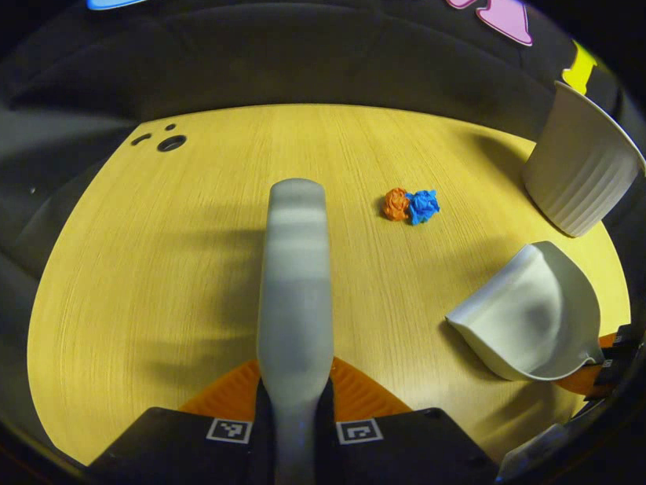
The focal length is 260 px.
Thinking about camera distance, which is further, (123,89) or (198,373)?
(123,89)

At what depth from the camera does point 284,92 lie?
38.0 centimetres

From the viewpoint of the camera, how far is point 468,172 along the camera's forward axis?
0.353 meters

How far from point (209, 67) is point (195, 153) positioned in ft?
0.611

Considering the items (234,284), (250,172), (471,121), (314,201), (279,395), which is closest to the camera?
(279,395)

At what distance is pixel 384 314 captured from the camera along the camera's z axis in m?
0.211

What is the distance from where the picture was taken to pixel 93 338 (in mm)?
154

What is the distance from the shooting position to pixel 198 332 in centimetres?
18.2

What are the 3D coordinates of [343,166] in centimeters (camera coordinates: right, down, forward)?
(2.9, -11.5, 32.1)

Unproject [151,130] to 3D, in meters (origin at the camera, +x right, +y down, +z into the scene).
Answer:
(-0.332, -0.259, 0.369)

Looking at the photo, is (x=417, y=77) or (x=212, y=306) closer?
(x=212, y=306)

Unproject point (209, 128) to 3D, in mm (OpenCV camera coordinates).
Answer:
(-194, -231, 367)

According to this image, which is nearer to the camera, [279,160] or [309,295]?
[309,295]

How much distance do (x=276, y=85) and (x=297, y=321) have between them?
44.1cm

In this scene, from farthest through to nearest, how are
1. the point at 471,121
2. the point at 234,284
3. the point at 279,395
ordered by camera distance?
the point at 471,121
the point at 234,284
the point at 279,395

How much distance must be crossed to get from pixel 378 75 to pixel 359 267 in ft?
1.271

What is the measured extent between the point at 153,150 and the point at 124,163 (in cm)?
5.9

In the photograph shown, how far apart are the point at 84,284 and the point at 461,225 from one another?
0.464 metres

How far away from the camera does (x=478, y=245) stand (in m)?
0.272

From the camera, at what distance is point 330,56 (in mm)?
306

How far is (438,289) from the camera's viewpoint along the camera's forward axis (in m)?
0.231

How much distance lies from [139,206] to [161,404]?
264 mm

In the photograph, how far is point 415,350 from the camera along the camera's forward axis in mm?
193
